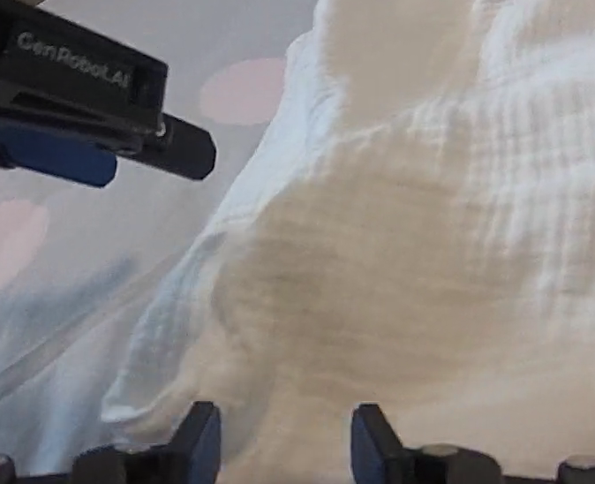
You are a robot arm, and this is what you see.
### I want to know how far point (493, 121) is from the camera.
1) 3.6 inches 2) 7.3 inches 3) 5.1 inches 4) 10.4 inches
4

### Find the distance between point (526, 123) and the camera.
1) 6.0 inches 2) 16.9 inches 3) 10.1 inches
3

### Please estimate how far point (493, 121) lies from the white cloth at (517, 195).
1) 0.7 inches 2) 1.1 inches 3) 1.8 inches 4) 2.8 inches
3

### If I'm looking through this camera, how far away is point (488, 164)?
1) 9.8 inches 2) 17.3 inches
1

### Point (44, 432) from point (488, 164), distance?
1) 8.3 inches 2) 13.9 inches 3) 4.9 inches
1

### Calculate the distance from point (526, 123) to point (237, 411).
1) 12.0 inches 2) 6.5 inches 3) 3.6 inches
2

